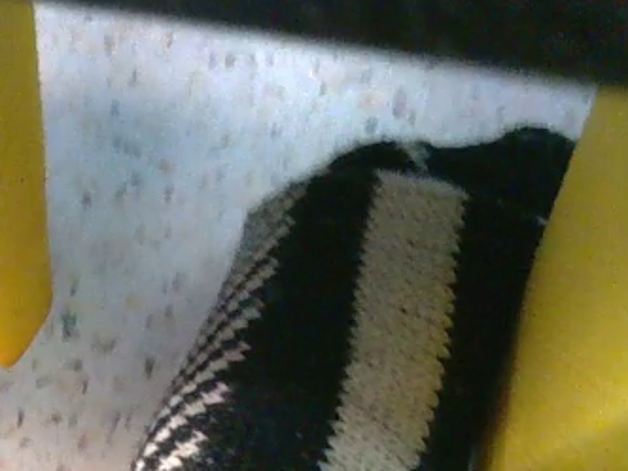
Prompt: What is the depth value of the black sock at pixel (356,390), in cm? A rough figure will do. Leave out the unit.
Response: 9

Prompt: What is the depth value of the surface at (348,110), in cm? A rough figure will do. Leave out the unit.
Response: 17

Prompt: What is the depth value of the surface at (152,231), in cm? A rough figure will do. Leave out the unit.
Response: 15

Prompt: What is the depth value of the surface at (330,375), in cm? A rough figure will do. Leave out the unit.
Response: 9

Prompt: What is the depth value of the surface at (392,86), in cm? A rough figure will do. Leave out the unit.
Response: 18

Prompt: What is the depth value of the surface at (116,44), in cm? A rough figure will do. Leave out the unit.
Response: 17

